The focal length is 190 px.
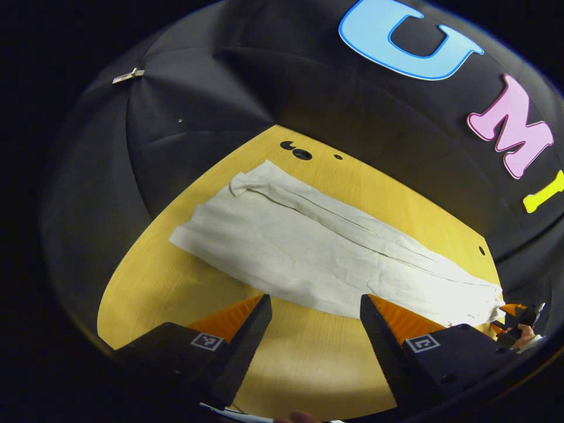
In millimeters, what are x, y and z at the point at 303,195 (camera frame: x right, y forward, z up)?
(40, 353, 34)

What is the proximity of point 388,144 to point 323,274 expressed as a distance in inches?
17.87

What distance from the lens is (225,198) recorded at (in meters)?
0.30

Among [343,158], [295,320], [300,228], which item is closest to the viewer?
[295,320]

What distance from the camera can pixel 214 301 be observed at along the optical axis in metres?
0.19

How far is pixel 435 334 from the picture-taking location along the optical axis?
0.05 m

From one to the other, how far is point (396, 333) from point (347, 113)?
1.725ft

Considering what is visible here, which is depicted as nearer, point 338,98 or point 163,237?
point 163,237

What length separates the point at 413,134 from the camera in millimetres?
371

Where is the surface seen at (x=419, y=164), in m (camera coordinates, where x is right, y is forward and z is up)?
(0.417, 0.451, 0.171)

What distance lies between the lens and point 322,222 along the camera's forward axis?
1.026ft

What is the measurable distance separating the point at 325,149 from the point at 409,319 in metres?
0.57

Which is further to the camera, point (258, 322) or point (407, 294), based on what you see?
point (407, 294)

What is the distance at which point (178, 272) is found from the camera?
20.2cm

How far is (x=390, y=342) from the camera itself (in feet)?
0.20

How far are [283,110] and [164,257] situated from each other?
52.8 centimetres

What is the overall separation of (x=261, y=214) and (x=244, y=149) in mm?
235

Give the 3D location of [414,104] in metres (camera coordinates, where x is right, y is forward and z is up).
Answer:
(0.294, 0.293, 0.297)

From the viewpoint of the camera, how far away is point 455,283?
10.96 inches

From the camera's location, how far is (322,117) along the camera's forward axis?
1.539ft

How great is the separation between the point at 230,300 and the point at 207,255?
7.0cm

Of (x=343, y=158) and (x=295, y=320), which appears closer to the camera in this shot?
(x=295, y=320)

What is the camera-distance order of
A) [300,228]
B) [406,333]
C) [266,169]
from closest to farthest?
1. [406,333]
2. [300,228]
3. [266,169]
